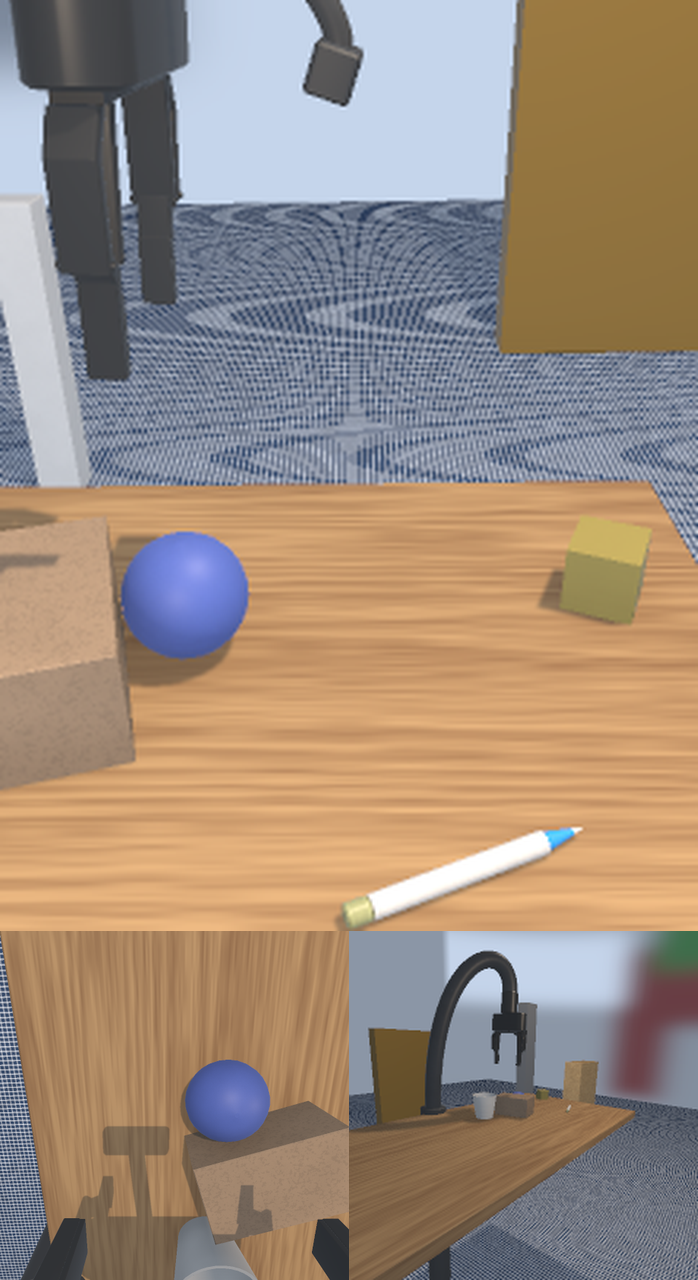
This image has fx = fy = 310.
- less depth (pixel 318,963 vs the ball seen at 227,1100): ball seen at 227,1100
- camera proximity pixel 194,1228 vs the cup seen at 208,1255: cup seen at 208,1255
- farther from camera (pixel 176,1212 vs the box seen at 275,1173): pixel 176,1212
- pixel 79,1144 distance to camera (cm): 31.1
